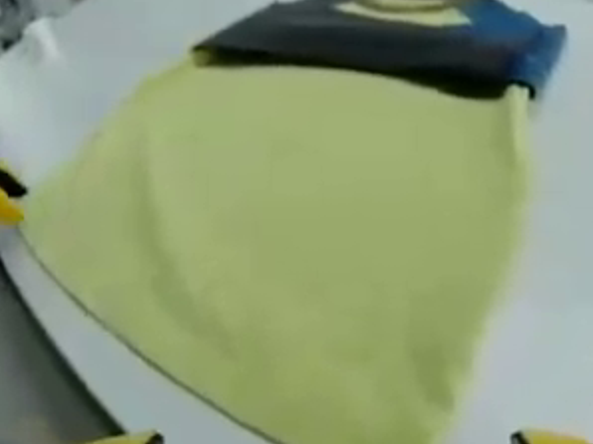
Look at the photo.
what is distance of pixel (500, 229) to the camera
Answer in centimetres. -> That's 17.9 centimetres.
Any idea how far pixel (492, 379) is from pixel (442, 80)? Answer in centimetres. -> Somewhere around 21.6 centimetres.
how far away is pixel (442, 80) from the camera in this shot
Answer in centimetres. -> About 27.8 centimetres.
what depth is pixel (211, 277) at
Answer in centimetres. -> Close to 20.8 centimetres.
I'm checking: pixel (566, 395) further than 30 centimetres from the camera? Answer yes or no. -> no
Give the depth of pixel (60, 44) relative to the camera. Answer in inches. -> 32.7 inches.
